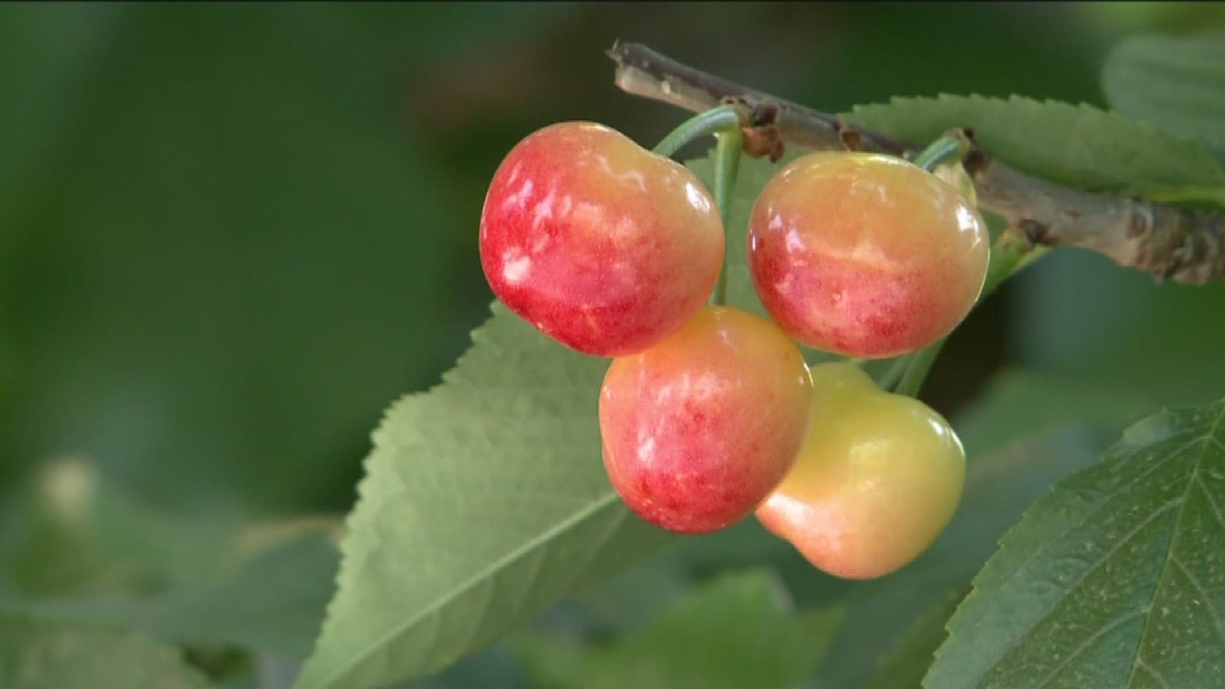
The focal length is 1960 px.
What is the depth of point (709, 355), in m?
0.181
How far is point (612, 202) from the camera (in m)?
0.173
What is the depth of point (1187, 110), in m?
0.242
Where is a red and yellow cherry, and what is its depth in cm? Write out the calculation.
Position in the image: (866, 254)
Edges: (749, 229), (984, 276)
Apparent size = √((984 - 749)² + (276 - 229)²) = 240 px
Real size ≈ 2.2 cm
Depth = focal length · real size / apparent size = 1960 · 2.2 / 240 = 18.0 cm
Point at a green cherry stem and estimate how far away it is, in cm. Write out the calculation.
Position in the image: (723, 195)
Edges: (720, 305), (730, 126)
Apparent size = √((730 - 720)² + (305 - 126)²) = 179 px
Real size ≈ 1.7 cm
Depth = focal length · real size / apparent size = 1960 · 1.7 / 179 = 18.6 cm
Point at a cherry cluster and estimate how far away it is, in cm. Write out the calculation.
Position in the image: (741, 365)
Edges: (499, 167), (962, 480)
Apparent size = √((962 - 499)² + (480 - 167)²) = 559 px
Real size ≈ 5.2 cm
Depth = focal length · real size / apparent size = 1960 · 5.2 / 559 = 18.2 cm
